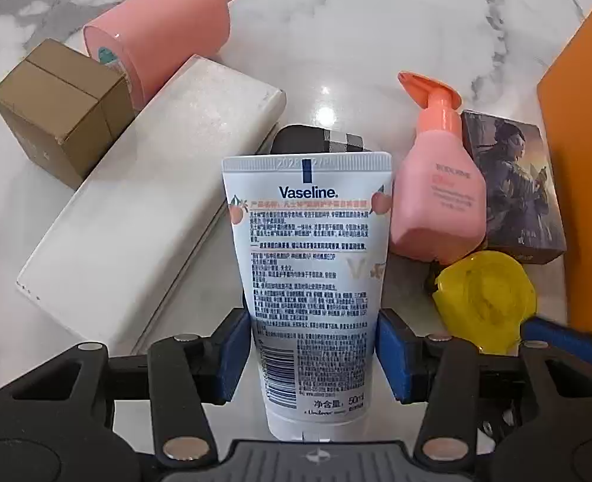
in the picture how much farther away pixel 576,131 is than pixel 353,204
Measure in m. 0.10 m.
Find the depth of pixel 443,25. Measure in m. 0.30 m.
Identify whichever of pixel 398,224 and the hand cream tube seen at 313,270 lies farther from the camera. Pixel 398,224.
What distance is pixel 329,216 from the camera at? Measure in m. 0.13 m.
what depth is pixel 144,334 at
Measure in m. 0.19 m.
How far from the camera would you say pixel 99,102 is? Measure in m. 0.17 m.
